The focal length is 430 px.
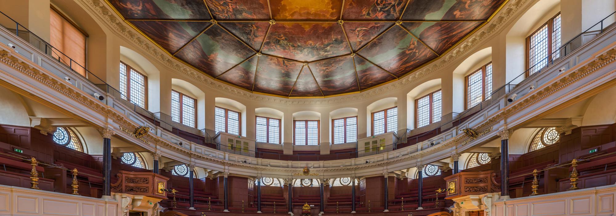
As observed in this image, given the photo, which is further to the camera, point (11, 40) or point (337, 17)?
point (337, 17)

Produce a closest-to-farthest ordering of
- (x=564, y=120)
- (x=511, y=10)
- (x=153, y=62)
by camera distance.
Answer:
(x=564, y=120) < (x=511, y=10) < (x=153, y=62)

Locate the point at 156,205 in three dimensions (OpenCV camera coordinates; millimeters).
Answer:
(-8181, 5224, 23062)

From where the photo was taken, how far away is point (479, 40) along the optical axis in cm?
2597

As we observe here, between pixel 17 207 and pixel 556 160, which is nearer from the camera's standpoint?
pixel 17 207

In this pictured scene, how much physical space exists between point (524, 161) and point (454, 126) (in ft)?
17.7

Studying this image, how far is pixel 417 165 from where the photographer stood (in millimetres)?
29578

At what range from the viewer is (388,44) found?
2856cm

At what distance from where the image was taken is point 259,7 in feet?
79.7

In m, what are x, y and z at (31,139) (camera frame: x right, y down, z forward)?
(-11.79, 1.34, 18.27)

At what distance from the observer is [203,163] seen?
99.7 feet

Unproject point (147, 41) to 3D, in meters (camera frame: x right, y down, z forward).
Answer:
(-10.07, -4.17, 26.77)

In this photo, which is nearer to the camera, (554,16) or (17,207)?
(17,207)

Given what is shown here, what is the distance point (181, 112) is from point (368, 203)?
15.8 metres

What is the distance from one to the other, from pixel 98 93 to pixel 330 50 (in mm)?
15826

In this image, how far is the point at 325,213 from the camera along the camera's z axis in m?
34.0

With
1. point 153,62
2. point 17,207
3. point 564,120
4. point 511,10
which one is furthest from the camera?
point 153,62

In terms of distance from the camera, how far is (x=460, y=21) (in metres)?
24.7

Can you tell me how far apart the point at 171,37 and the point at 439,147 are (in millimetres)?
18444

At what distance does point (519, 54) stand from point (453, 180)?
8002 mm

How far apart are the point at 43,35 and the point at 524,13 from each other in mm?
22598

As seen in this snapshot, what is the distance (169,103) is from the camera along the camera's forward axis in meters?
29.5

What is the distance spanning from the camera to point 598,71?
1451 centimetres
